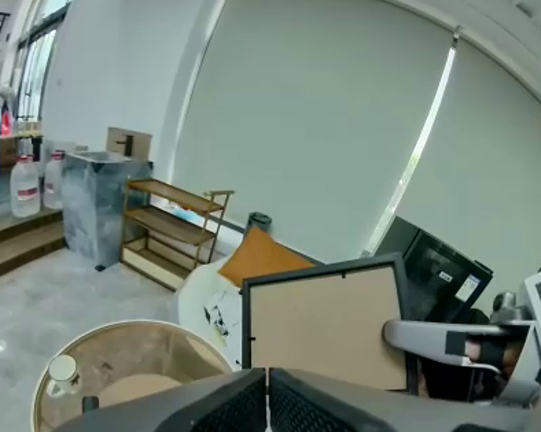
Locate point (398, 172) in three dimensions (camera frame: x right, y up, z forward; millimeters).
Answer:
(897, 343, 1378)

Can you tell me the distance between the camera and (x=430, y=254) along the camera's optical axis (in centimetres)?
66.1

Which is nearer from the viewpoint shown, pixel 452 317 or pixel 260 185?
pixel 452 317

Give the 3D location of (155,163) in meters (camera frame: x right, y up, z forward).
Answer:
(-0.905, 0.452, 1.569)

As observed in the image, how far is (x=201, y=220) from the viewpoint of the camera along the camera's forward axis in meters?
1.764

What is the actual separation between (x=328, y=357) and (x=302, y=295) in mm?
77

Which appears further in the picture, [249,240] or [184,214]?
[184,214]

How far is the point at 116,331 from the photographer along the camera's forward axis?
515mm

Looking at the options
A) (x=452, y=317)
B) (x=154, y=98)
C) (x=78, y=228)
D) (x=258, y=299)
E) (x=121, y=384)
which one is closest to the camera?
(x=258, y=299)

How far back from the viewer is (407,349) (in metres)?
0.139

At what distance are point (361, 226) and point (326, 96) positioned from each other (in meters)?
0.965

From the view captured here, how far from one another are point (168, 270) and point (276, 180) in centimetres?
102.9

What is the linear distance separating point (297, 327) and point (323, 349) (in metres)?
0.040

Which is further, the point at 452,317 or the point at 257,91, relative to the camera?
the point at 257,91

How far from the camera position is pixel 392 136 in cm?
135.2

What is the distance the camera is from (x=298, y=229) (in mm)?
1620

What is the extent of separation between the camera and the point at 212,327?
96.1cm

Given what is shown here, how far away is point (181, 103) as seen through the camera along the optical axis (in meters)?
1.607

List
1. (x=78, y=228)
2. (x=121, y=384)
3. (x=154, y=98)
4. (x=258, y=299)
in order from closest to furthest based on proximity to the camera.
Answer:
1. (x=258, y=299)
2. (x=121, y=384)
3. (x=78, y=228)
4. (x=154, y=98)

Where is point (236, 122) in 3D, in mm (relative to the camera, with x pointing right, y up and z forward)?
(-249, 724, 1585)

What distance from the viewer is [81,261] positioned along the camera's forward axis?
49.10 inches

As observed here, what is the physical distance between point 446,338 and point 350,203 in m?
1.460

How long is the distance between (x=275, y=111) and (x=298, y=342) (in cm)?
159.0
